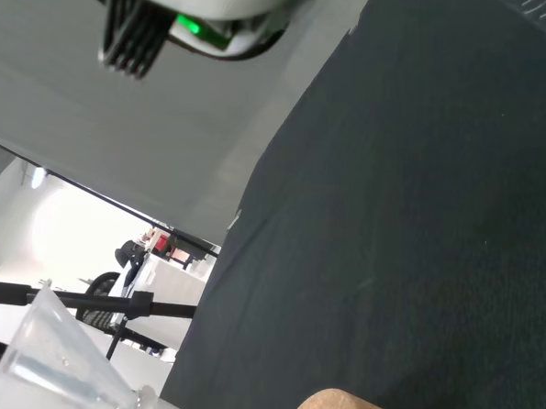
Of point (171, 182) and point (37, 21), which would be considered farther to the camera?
point (171, 182)

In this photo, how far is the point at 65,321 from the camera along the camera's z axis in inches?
6.51

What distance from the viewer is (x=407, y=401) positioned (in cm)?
21.3

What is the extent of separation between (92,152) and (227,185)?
60.2 centimetres

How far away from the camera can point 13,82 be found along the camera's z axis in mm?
2200

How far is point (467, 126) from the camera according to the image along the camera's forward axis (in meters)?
0.288

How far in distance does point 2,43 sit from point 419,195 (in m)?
2.142

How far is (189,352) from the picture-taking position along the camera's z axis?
0.677 metres

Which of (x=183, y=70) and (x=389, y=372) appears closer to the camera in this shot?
(x=389, y=372)

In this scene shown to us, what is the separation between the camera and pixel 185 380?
613 mm

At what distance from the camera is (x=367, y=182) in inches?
15.27

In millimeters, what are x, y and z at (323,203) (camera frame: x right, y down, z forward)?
(42, -1, 465)

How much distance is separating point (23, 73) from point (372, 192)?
2.115m

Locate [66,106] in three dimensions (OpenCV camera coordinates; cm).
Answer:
(-82.5, -39.2, 225.3)

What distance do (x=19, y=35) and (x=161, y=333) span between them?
1759 millimetres

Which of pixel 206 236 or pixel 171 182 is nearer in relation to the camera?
pixel 171 182

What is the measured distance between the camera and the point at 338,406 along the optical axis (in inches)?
7.52
